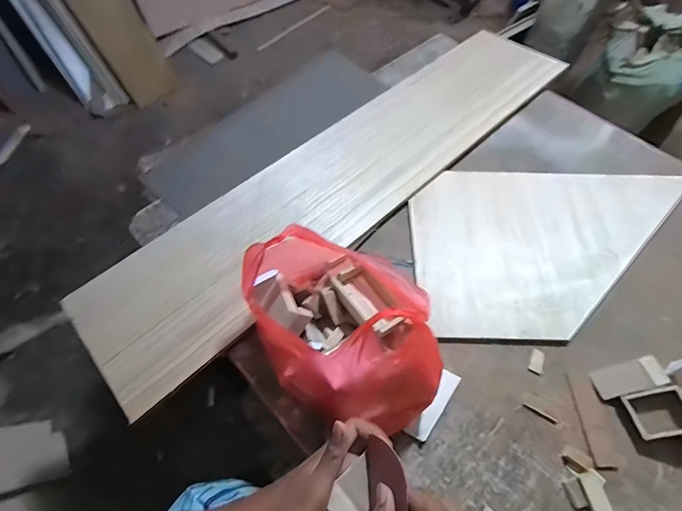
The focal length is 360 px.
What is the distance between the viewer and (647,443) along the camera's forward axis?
0.624 meters

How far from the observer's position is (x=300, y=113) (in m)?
1.175

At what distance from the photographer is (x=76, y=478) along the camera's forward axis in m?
1.197

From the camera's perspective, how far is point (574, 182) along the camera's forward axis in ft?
2.932

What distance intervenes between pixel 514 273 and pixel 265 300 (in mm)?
543

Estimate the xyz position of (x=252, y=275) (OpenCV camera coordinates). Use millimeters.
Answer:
(-142, 32, 573)

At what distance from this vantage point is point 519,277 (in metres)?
0.792

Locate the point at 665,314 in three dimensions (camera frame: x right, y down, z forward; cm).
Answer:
(70.7, 12.9, 78.1)

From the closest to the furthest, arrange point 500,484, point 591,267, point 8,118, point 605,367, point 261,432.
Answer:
point 500,484, point 605,367, point 591,267, point 261,432, point 8,118

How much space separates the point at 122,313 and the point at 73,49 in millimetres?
1831

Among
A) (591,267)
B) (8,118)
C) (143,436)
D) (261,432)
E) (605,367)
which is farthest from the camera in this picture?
(8,118)

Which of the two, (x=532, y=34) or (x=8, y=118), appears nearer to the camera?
(x=532, y=34)

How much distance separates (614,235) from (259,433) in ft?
4.449

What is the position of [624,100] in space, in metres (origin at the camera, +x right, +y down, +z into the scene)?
(1.228, -0.672, 1.550)

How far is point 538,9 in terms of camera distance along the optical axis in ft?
4.712

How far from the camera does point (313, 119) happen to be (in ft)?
3.992

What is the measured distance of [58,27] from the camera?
5.486 ft

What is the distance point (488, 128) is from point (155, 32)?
2.248m

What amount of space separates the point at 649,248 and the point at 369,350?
78.6cm

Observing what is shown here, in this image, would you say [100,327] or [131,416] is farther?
[100,327]

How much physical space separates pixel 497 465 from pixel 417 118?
0.851 meters

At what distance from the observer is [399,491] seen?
32.2 centimetres
